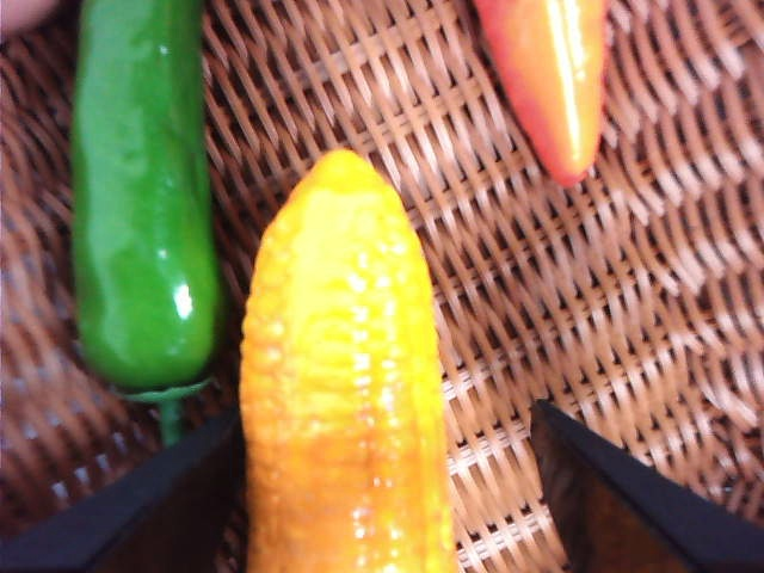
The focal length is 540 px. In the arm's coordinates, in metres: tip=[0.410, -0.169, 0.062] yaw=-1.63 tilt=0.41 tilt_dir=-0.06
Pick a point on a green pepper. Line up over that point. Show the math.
Green pepper: pixel (137, 203)
Spot straight below the gripper: (395, 417)
Gap right in the picture ~ -0.054 m
Gap up in the picture ~ 0.047 m
Picture right, in the arm's axes = (cos(yaw), sin(yaw)) = (cos(-1.63), sin(-1.63)) = (-0.059, -0.998)
Picture up, in the arm's axes = (-sin(yaw), cos(yaw)) = (0.998, -0.059)
Move = gap right * picture right + gap up * picture up = -0.054 * (-0.059, -0.998) + 0.047 * (0.998, -0.059) = (0.050, 0.051) m
Goal = tip + move = (0.410, -0.169) + (0.050, 0.051) = (0.460, -0.118) m
Length of the move = sqrt(0.050**2 + 0.051**2) = 0.071 m
Lined up to begin with (within 0.02 m)? 0.071 >= 0.02, so no
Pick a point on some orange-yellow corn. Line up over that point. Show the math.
Orange-yellow corn: pixel (346, 394)
Spot straight below the gripper: (395, 417)
Gap right in the picture ~ -0.009 m
Gap up in the picture ~ 0.010 m
Picture right, in the arm's axes = (cos(yaw), sin(yaw)) = (cos(-1.63), sin(-1.63)) = (-0.059, -0.998)
Picture up, in the arm's axes = (-sin(yaw), cos(yaw)) = (0.998, -0.059)
Move = gap right * picture right + gap up * picture up = -0.009 * (-0.059, -0.998) + 0.010 * (0.998, -0.059) = (0.011, 0.008) m
Goal = tip + move = (0.410, -0.169) + (0.011, 0.008) = (0.421, -0.161) m
Length of the move = sqrt(0.011**2 + 0.008**2) = 0.014 m
Lined up to begin with (within 0.02 m)? 0.014 < 0.02, so yes
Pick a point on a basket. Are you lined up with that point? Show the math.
Basket: pixel (537, 299)
Spot straight below the gripper: (395, 417)
Gap right in the picture ~ 0.038 m
Gap up in the picture ~ 0.027 m
Picture right, in the arm's axes = (cos(yaw), sin(yaw)) = (cos(-1.63), sin(-1.63)) = (-0.059, -0.998)
Picture up, in the arm's axes = (-sin(yaw), cos(yaw)) = (0.998, -0.059)
Move = gap right * picture right + gap up * picture up = 0.038 * (-0.059, -0.998) + 0.027 * (0.998, -0.059) = (0.025, -0.040) m
Goal = tip + move = (0.410, -0.169) + (0.025, -0.040) = (0.435, -0.209) m
Length of the move = sqrt(0.025**2 + (-0.040)**2) = 0.047 m
Lined up (within 0.02 m)? 0.047 >= 0.02, so no
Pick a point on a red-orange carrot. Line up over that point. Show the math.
Red-orange carrot: pixel (552, 72)
Spot straight below the gripper: (395, 417)
Gap right in the picture ~ 0.035 m
Gap up in the picture ~ 0.078 m
Picture right, in the arm's axes = (cos(yaw), sin(yaw)) = (cos(-1.63), sin(-1.63)) = (-0.059, -0.998)
Picture up, in the arm's axes = (-sin(yaw), cos(yaw)) = (0.998, -0.059)
Move = gap right * picture right + gap up * picture up = 0.035 * (-0.059, -0.998) + 0.078 * (0.998, -0.059) = (0.076, -0.040) m
Goal = tip + move = (0.410, -0.169) + (0.076, -0.040) = (0.486, -0.209) m
Length of the move = sqrt(0.076**2 + (-0.040)**2) = 0.086 m
Lined up to begin with (within 0.02 m)? 0.086 >= 0.02, so no
